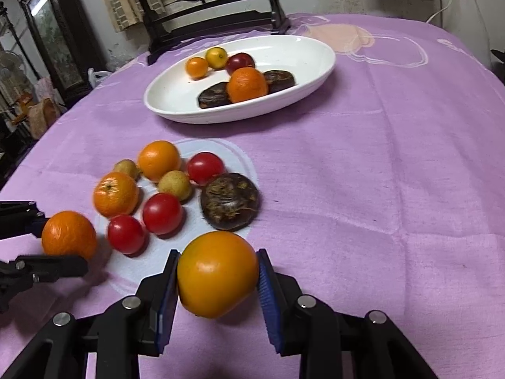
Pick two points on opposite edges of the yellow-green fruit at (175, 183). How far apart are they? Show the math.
Physical span ≈ 2.6 cm
Endpoints: (162, 178), (192, 190)
Apparent span = √((192 - 162)² + (190 - 178)²) = 32 px
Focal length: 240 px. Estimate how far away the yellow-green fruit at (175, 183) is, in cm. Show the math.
Depth = focal length × physical span / apparent span = 240 × 2.6 / 32 = 19.5 cm
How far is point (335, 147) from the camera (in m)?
0.181
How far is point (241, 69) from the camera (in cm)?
21.5
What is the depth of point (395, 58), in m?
0.242
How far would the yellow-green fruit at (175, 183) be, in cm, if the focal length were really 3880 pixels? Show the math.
Depth = focal length × physical span / apparent span = 3880 × 2.6 / 32 = 315.2 cm
